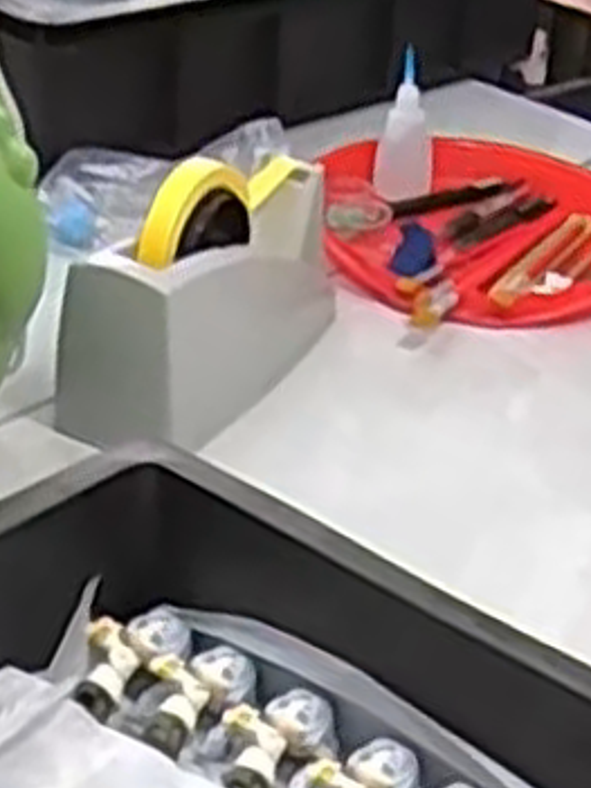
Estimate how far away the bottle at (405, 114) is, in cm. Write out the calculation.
Edge pixels: (409, 45), (409, 198)
Real size: about 10.9 cm
Size in pixels = 198 - 45 = 153 px
Focal length: about 1450 px
Distance from the camera = focal length * real size / size in pixels = 1450 * 10.9 / 153 = 103.3 cm
